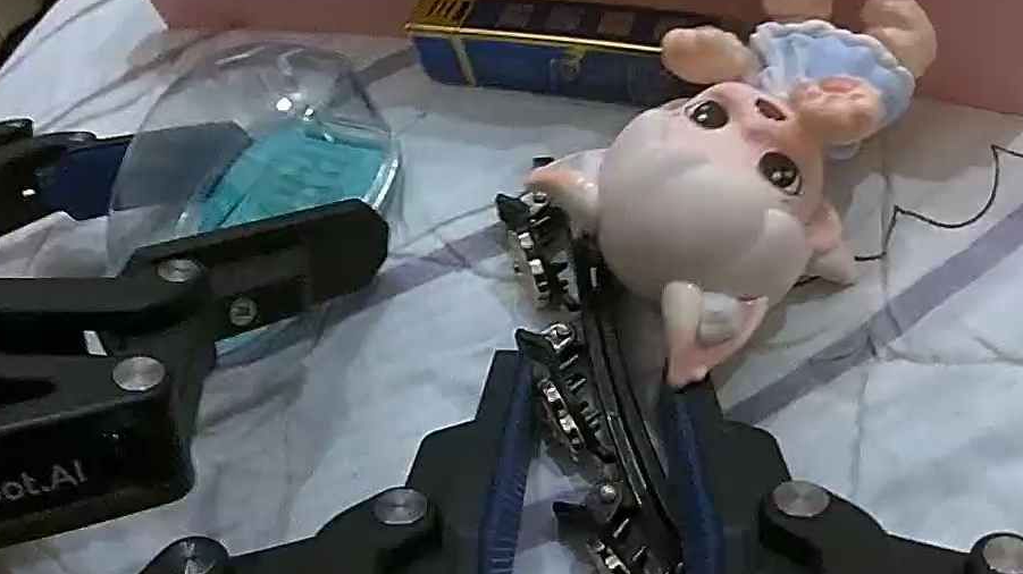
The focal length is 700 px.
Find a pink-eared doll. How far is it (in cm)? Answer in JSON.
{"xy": [709, 213], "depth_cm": 10.3}
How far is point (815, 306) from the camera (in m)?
0.124
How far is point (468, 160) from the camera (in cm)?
15.7
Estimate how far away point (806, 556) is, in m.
0.068
